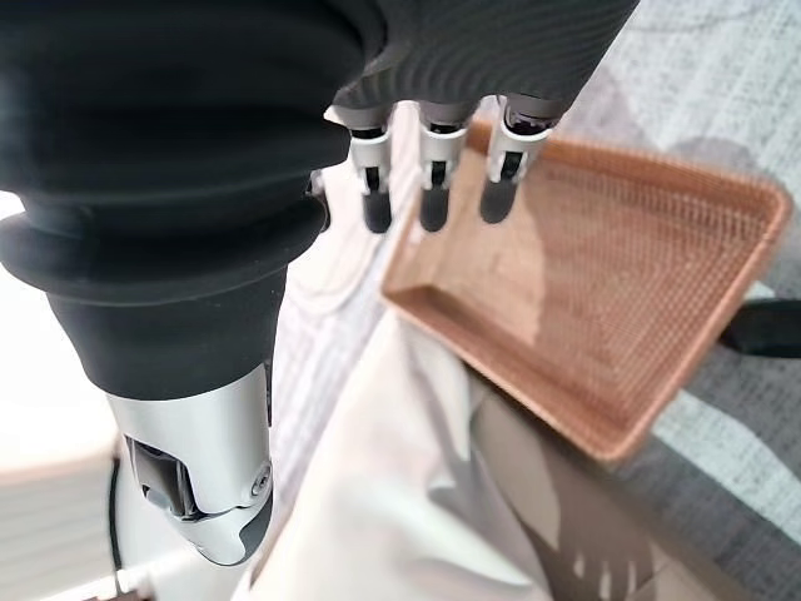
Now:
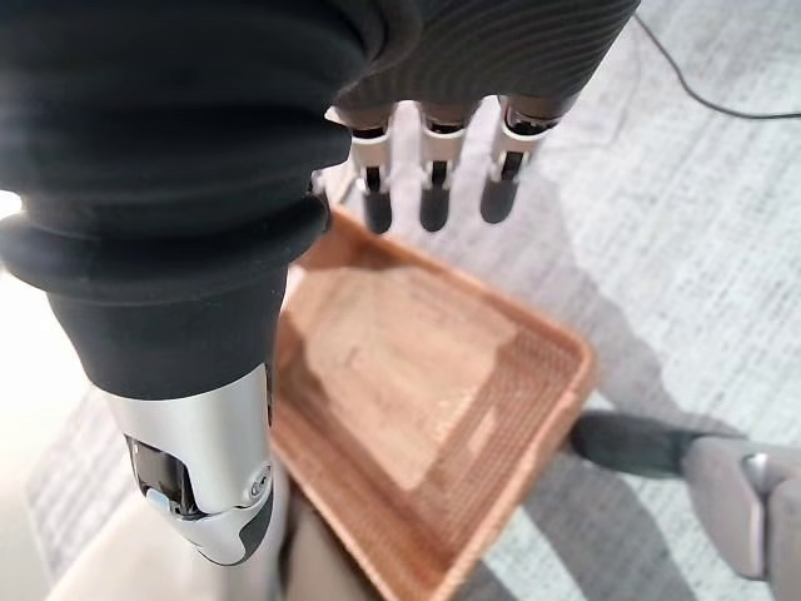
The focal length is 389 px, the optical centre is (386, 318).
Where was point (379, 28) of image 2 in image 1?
on the gripper
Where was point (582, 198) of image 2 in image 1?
[738, 41]
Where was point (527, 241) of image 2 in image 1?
[674, 104]
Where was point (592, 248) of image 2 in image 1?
[757, 97]
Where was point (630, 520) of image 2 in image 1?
out of view
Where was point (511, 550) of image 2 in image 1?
[677, 419]
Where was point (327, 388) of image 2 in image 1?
[474, 295]
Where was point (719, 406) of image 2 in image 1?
out of view
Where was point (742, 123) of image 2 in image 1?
out of view
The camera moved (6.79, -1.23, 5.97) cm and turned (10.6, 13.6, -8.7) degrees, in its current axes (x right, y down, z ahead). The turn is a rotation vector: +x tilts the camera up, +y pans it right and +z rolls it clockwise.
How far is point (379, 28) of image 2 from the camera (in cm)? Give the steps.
In image 1: it moves with the camera, so can't triangulate
Depth by eye ≈ 6.6 cm
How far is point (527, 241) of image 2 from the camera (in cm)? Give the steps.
In image 1: (674, 104)
Lens distortion: small
With the camera's turn undone = (674, 104) rotated by (-10.6, -13.6, 8.7) degrees = (555, 240)
Parallax in x = 555 - 527 = 28 px
Pixels from centre = 555 - 386 = 169 px
Depth = (focal length · move right - pixels from centre · move ahead) / parallax = (389 · 6.79 - 169 · 5.97) / 28 = (2641.31 - 1008.93) / 28 = 1632.38 / 28 = 58.3 cm
